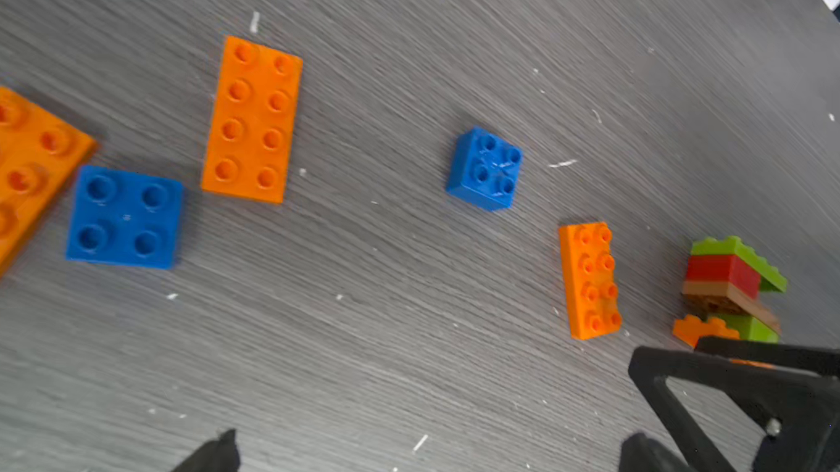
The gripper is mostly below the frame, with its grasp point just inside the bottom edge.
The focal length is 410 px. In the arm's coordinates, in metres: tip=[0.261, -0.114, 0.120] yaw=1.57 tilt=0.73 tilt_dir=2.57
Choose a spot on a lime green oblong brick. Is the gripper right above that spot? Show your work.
Lime green oblong brick: at (710, 246)
Where the gripper would land: (322, 377)
Error right in the image ≈ 0.268 m
Error up in the image ≈ 0.065 m
Image right, in the arm's axes = (cos(yaw), sin(yaw)) = (cos(1.57), sin(1.57)) = (0.001, 1.000)
Image up, in the arm's axes = (-sin(yaw), cos(yaw)) = (-1.000, 0.001)
Move = error right × image right + error up × image up = 0.268 × (0.001, 1.000) + 0.065 × (-1.000, 0.001) = (-0.065, 0.268) m
New position = tip + move = (0.261, -0.114) + (-0.065, 0.268) = (0.196, 0.154) m
Length of the move = √((-0.065)² + 0.268²) = 0.276 m
Lined up (within 0.02 m)? 0.276 ≥ 0.02, so no
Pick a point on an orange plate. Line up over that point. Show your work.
Orange plate: at (590, 289)
Where the gripper would land: (322, 377)
Error right in the image ≈ 0.154 m
Error up in the image ≈ 0.037 m
Image right, in the arm's axes = (cos(yaw), sin(yaw)) = (cos(1.57), sin(1.57)) = (0.001, 1.000)
Image up, in the arm's axes = (-sin(yaw), cos(yaw)) = (-1.000, 0.001)
Move = error right × image right + error up × image up = 0.154 × (0.001, 1.000) + 0.037 × (-1.000, 0.001) = (-0.037, 0.154) m
New position = tip + move = (0.261, -0.114) + (-0.037, 0.154) = (0.224, 0.040) m
Length of the move = √((-0.037)² + 0.154²) = 0.158 m
Lined up already (within 0.02 m)? 0.158 ≥ 0.02, so no
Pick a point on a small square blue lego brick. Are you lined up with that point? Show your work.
Small square blue lego brick: at (125, 220)
Where the gripper would land: (322, 377)
Error right in the image ≈ -0.076 m
Error up in the image ≈ 0.061 m
Image right, in the arm's axes = (cos(yaw), sin(yaw)) = (cos(1.57), sin(1.57)) = (0.001, 1.000)
Image up, in the arm's axes = (-sin(yaw), cos(yaw)) = (-1.000, 0.001)
Move = error right × image right + error up × image up = -0.076 × (0.001, 1.000) + 0.061 × (-1.000, 0.001) = (-0.061, -0.076) m
New position = tip + move = (0.261, -0.114) + (-0.061, -0.076) = (0.200, -0.190) m
Length of the move = √((-0.061)² + (-0.076)²) = 0.097 m
Lined up (within 0.02 m)? 0.097 ≥ 0.02, so no
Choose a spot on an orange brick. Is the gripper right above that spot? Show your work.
Orange brick: at (249, 148)
Where the gripper would land: (322, 377)
Error right in the image ≈ -0.036 m
Error up in the image ≈ 0.094 m
Image right, in the arm's axes = (cos(yaw), sin(yaw)) = (cos(1.57), sin(1.57)) = (0.001, 1.000)
Image up, in the arm's axes = (-sin(yaw), cos(yaw)) = (-1.000, 0.001)
Move = error right × image right + error up × image up = -0.036 × (0.001, 1.000) + 0.094 × (-1.000, 0.001) = (-0.094, -0.036) m
New position = tip + move = (0.261, -0.114) + (-0.094, -0.036) = (0.167, -0.150) m
Length of the move = √((-0.094)² + (-0.036)²) = 0.101 m
Lined up (within 0.02 m)? 0.101 ≥ 0.02, so no
